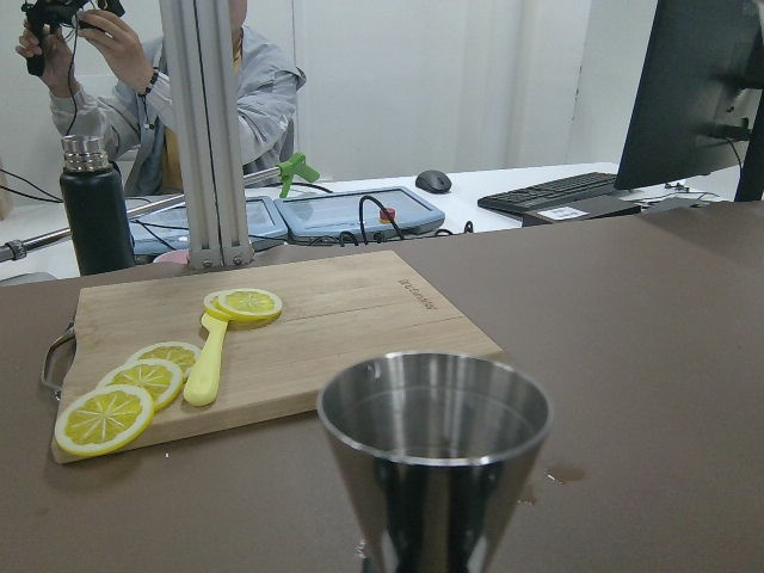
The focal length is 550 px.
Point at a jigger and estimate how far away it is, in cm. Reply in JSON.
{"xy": [436, 435], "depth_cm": 13.4}
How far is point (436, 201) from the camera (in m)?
1.25
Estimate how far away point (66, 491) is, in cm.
33.0
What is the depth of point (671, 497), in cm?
33.6
